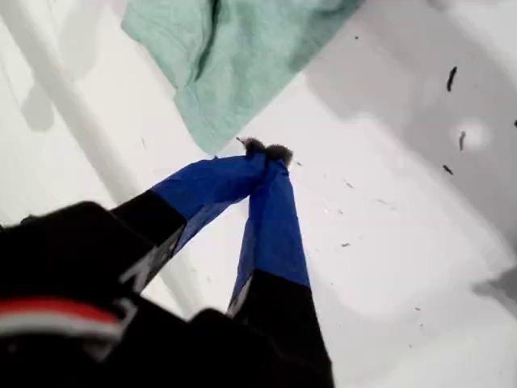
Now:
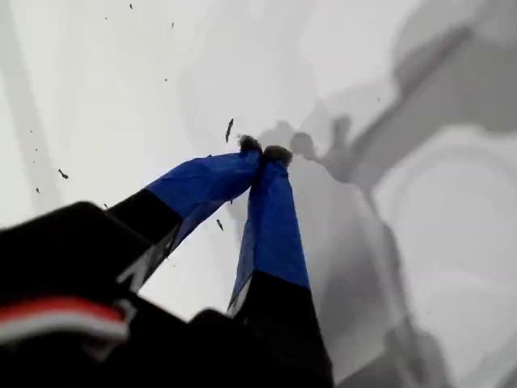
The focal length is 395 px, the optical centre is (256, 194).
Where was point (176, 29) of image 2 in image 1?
out of view
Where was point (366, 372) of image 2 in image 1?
out of view
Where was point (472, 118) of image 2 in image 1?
out of view
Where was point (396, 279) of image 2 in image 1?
out of view
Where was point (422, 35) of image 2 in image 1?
out of view
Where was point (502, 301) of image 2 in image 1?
out of view
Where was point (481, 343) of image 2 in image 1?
out of view
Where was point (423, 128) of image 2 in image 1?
out of view
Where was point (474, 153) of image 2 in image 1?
out of view
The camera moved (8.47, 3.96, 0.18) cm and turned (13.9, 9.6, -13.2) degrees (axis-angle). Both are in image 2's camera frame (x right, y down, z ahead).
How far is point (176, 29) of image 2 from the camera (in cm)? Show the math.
In image 1: out of view, so can't triangulate
Depth by eye ≈ 20.7 cm
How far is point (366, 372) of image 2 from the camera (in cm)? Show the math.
In image 1: out of view, so can't triangulate
Depth by eye ≈ 18.2 cm
